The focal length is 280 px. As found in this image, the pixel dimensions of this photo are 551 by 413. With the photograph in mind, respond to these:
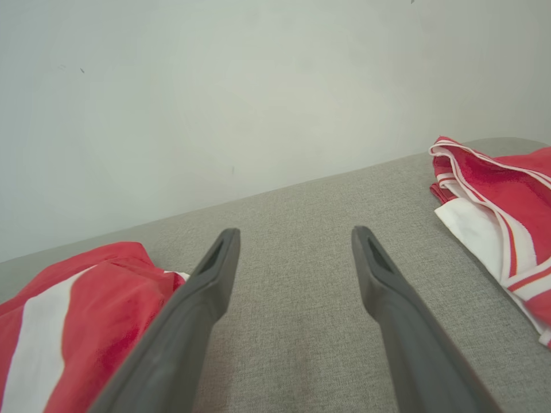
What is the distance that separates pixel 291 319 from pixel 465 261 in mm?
137

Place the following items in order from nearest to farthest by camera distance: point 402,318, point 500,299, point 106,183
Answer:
1. point 402,318
2. point 500,299
3. point 106,183

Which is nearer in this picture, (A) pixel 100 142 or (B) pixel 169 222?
(B) pixel 169 222

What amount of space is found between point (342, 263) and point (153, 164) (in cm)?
49.3

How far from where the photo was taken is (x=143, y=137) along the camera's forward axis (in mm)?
580

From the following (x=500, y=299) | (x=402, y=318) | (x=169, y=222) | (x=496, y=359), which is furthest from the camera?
(x=169, y=222)

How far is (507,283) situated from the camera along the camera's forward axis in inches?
6.07

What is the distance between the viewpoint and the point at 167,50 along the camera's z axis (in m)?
0.513

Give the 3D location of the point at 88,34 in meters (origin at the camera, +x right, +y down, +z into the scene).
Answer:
(-0.311, -0.288, 0.512)

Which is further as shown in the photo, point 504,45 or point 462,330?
point 504,45

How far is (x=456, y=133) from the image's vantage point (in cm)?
52.6

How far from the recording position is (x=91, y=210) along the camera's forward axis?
0.657 metres

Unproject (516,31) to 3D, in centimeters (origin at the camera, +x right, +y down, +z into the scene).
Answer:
(41.5, -30.4, 44.7)

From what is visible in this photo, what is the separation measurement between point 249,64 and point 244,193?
24.0 centimetres

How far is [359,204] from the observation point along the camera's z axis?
1.003 ft

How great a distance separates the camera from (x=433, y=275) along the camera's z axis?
0.628ft

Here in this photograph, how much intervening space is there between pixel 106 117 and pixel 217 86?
220 mm

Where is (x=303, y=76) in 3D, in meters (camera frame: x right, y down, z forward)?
(0.051, -0.230, 0.511)

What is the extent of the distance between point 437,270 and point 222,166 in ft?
1.557

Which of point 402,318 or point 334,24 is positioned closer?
point 402,318

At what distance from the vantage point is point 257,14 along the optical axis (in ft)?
1.573

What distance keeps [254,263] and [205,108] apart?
1.254 feet

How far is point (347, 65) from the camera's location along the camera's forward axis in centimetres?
49.7
